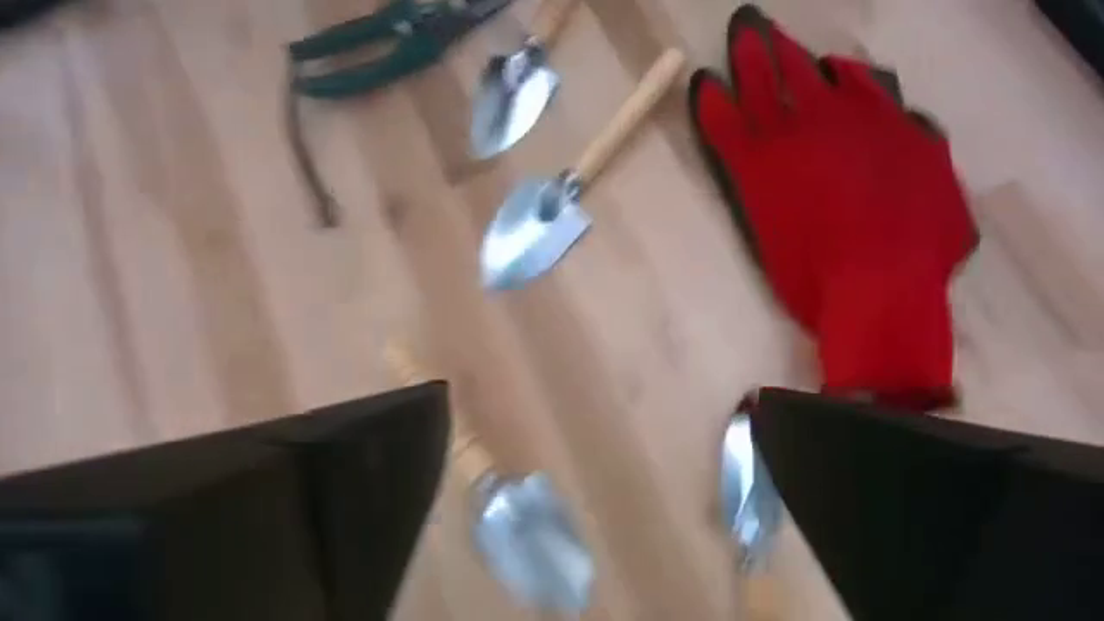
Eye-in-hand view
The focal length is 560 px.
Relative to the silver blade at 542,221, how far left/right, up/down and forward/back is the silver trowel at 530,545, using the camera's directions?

left 0.6 centimeters; down 17.4 centimeters; back 4.2 centimeters

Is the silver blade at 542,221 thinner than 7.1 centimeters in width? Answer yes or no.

yes

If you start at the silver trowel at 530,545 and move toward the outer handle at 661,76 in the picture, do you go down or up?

up

